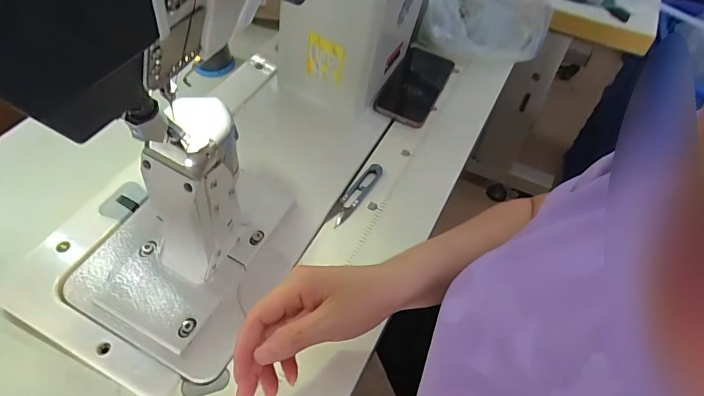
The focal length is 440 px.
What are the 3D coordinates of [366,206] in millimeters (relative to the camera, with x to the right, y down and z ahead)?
(18, 10, 527)

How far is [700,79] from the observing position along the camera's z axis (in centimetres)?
112.9

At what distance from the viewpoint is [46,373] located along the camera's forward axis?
38.6 centimetres

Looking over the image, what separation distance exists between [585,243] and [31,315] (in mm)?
468

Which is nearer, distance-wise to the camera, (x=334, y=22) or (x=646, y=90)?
(x=334, y=22)

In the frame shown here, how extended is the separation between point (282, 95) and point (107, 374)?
0.392 metres

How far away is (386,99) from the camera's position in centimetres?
68.6

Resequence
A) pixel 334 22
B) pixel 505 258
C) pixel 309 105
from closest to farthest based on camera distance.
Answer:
pixel 505 258 < pixel 309 105 < pixel 334 22

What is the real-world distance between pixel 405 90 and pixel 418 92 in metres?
0.019

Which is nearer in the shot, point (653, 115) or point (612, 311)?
point (612, 311)

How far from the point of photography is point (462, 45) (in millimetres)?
685

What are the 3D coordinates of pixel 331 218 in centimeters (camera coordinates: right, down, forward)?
(-2.4, 2.4, 51.2)

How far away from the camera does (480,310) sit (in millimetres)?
299

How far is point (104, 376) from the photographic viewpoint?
15.29 inches

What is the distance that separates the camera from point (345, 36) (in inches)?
29.27

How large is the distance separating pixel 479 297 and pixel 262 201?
27.3 cm

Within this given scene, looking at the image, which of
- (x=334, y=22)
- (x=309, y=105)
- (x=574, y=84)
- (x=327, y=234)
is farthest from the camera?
(x=574, y=84)

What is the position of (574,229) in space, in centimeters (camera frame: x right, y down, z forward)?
(14.5, 2.0, 28.5)

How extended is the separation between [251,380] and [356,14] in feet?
1.840

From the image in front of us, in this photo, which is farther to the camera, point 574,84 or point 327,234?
point 574,84

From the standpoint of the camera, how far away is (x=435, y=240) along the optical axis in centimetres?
41.2

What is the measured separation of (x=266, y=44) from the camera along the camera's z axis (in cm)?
66.1

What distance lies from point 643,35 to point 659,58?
513 millimetres
